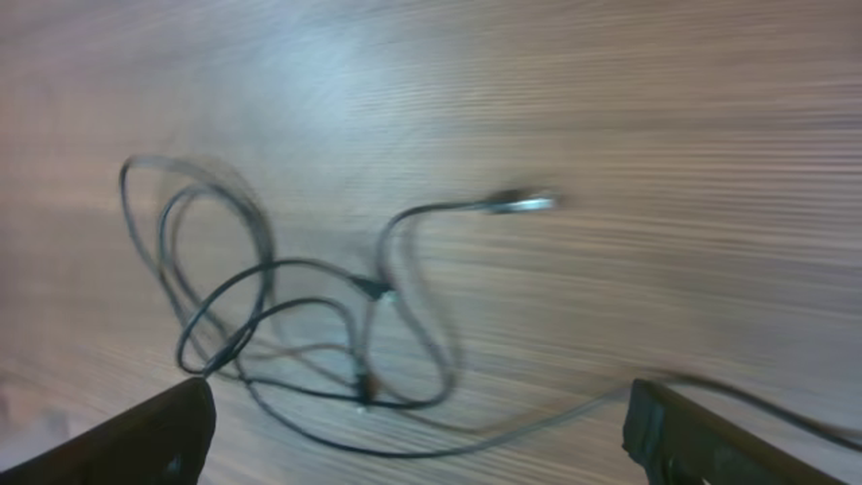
The approach-axis offset between the TCP and the small connector at (509,201) is thirteen centimetres.
The lateral move that lines the hand up with the small connector at (509,201) is four centimetres to the right.
